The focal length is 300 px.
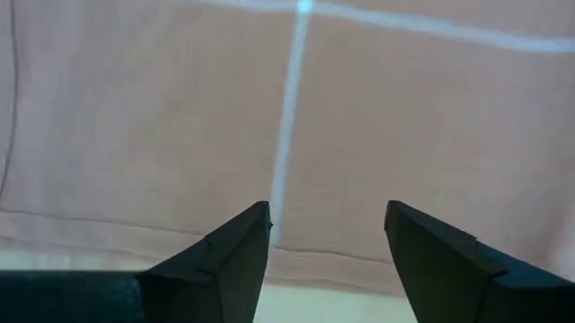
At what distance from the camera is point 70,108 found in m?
0.174

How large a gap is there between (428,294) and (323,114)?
0.113 metres

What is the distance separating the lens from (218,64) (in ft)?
0.555

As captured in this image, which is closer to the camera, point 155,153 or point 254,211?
point 254,211

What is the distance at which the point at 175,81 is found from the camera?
171mm

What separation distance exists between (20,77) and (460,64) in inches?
9.92

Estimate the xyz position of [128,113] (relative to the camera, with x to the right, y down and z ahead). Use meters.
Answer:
(-0.092, -0.028, 0.173)

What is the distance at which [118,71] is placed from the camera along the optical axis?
0.172m

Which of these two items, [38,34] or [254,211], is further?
[38,34]

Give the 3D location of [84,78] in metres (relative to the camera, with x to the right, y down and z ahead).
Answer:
(-0.117, -0.048, 0.173)

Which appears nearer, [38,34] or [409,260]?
[409,260]

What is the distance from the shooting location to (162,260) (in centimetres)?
17.9

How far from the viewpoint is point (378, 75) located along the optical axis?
0.546ft

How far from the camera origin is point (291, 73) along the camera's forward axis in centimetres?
16.8

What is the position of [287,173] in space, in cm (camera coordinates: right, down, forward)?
(0.0, 0.7, 17.2)

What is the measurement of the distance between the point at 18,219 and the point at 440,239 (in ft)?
0.747

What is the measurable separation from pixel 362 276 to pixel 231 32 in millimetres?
160

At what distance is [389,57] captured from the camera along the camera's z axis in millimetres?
165

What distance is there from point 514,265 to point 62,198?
0.217 metres

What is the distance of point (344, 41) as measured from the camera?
16.6 cm

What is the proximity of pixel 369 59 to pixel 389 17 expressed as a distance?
0.98 inches
